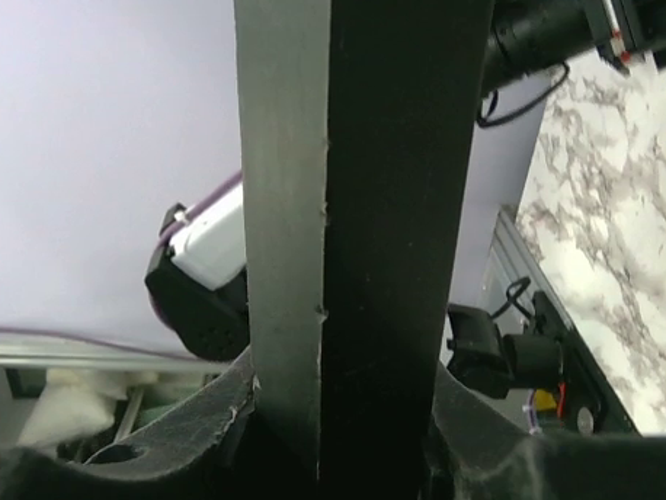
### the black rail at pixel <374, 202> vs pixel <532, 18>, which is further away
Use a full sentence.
As for the black rail at pixel <374, 202> and pixel <532, 18>, the farther away is pixel <532, 18>.

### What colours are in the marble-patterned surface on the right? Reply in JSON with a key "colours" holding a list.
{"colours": ["white", "brown"]}

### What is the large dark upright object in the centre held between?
The gripper's black fingers

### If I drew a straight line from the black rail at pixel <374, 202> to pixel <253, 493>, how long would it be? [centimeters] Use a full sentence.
A straight line from the black rail at pixel <374, 202> to pixel <253, 493> would be 4.8 cm long.

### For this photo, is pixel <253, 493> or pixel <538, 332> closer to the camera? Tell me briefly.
Depth-wise, of pixel <253, 493> and pixel <538, 332>, the nearer is pixel <253, 493>.

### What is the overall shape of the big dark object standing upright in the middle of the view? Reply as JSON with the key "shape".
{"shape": "long rectangular block"}

